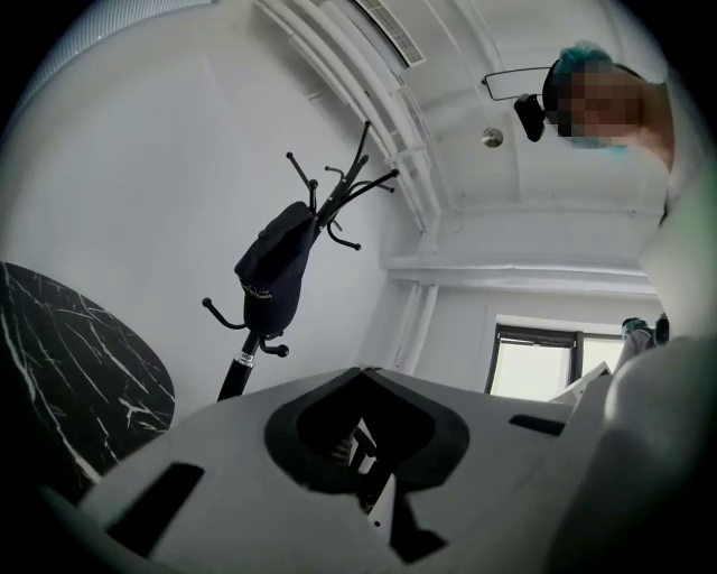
Can you tell if point column 482, row 306 is more than 6.7 ft away from the camera? Return a boolean. -> False
does point column 232, row 315 sit closer to the lens than point column 494, row 332 does
Return a boolean. -> True
Find the real distance, not the image one, between point column 455, row 224 and point column 221, row 247. Use feet. -> Looks like 7.6 ft.
